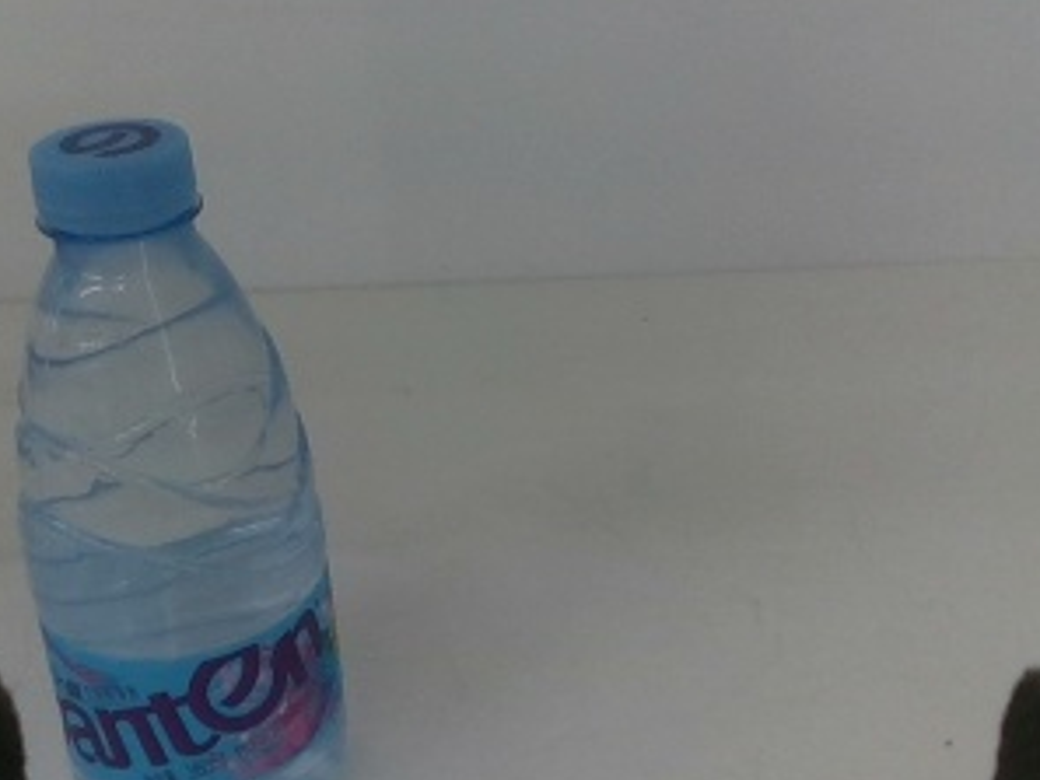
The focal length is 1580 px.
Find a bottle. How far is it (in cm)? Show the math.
Position in the image: (169, 512)
Edge pixels: (22, 516), (311, 462)
Apparent size = √((311 - 22)² + (516 - 462)²) = 294 px
Real size ≈ 6.2 cm
Depth = focal length · real size / apparent size = 1580 · 6.2 / 294 = 33.3 cm
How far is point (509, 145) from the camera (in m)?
0.624
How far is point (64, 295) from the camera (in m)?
0.316
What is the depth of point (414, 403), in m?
0.563
